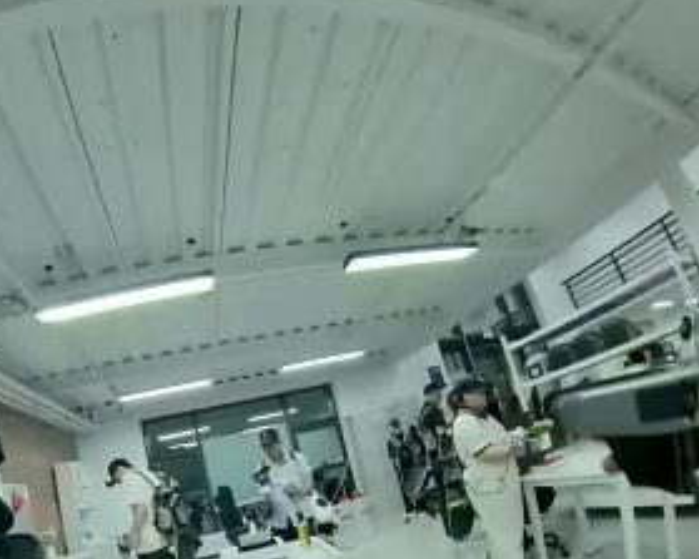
> If I'm looking through this camera, how far away is the spot at (209, 452) in metres? Round it. Tell me briefly.
I'd estimate 4.2m.
> In three-dimensional space, how far apart are the spot at (472, 191) and the spot at (419, 171) in metres? Round it. Tell me briefly.
I'd say 0.6m.
> How far from the camera would you say the spot at (472, 191) is in metres? Round it. Tell me briefly.
The depth is 3.2m.
> Which sits further from the lens, the spot at (542, 219) or the spot at (299, 81)? Tell me briefly.
The spot at (542, 219) is the farther one.
> Checking: how far is the spot at (184, 444) from my camera right now in metres? Round it. Tell me briefly.
The spot at (184, 444) sits about 4.2m away.
